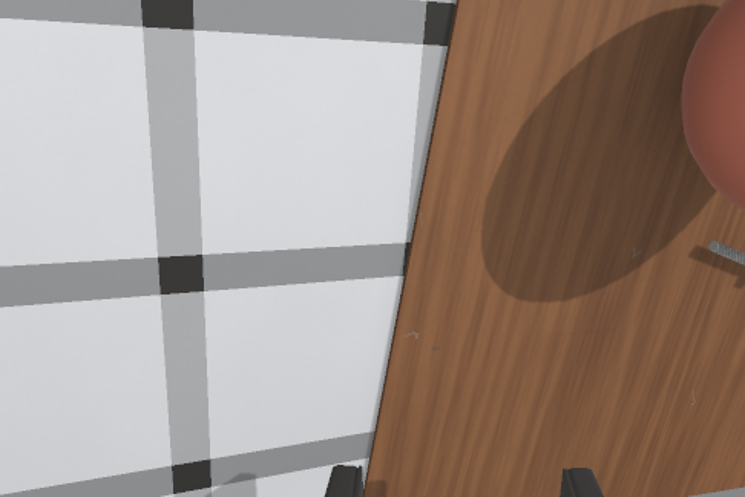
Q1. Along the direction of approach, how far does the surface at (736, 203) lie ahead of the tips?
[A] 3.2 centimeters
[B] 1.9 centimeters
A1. B

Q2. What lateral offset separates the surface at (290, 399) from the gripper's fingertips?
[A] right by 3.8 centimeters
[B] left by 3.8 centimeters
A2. B

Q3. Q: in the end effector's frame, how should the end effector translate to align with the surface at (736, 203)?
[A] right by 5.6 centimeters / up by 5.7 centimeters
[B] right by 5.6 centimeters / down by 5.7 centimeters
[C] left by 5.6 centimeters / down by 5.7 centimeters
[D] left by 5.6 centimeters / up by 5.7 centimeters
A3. A

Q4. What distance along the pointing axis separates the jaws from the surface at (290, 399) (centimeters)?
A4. 1.7 centimeters

